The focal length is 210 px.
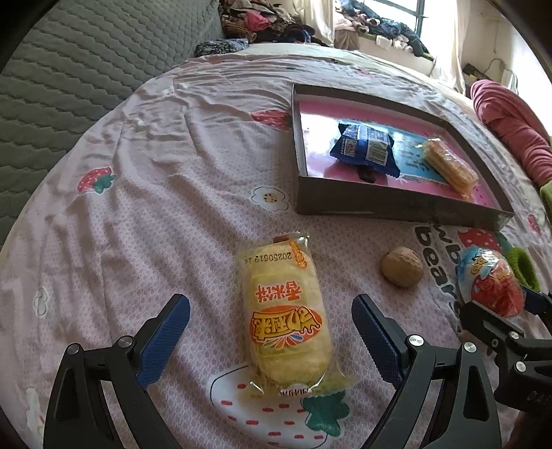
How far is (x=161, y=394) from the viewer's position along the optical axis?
8.4 centimetres

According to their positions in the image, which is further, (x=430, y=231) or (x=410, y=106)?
(x=410, y=106)

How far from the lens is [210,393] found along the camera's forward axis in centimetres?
8.7

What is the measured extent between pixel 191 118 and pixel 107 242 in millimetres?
219

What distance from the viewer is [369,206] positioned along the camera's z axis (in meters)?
0.160

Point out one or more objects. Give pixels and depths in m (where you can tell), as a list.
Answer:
- walnut (402, 266): 0.127 m
- grey quilted headboard (69, 69)
- yellow snack pack (284, 317): 0.099 m

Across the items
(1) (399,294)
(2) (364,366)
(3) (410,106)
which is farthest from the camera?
(3) (410,106)

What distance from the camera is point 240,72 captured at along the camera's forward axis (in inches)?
15.11

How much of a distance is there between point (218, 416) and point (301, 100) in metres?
0.376

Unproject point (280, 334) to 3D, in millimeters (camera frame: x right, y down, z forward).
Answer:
(4, 46, 94)

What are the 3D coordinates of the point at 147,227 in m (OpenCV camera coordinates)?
(-0.103, -0.008, 0.154)

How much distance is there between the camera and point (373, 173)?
0.637 feet

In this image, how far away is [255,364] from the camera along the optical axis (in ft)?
0.305

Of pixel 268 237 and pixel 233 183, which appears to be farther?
pixel 233 183

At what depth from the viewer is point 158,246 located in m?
0.146

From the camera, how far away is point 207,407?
0.083 metres

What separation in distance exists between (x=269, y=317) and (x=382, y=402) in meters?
0.091

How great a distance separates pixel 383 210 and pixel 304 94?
236 mm
